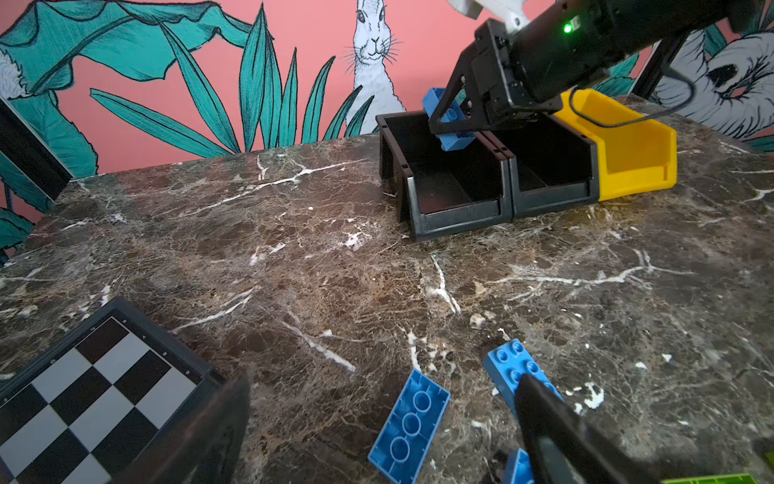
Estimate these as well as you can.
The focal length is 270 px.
Cropping away the upper part of the picture bit by bit, which of the blue brick at [509, 361] or the blue lego at [399, 451] is the last to remain?
the blue lego

Which side edge of the image, right or left, would the checkerboard at [87, 409] reach first if pushed sideways along the shortest route out?
left

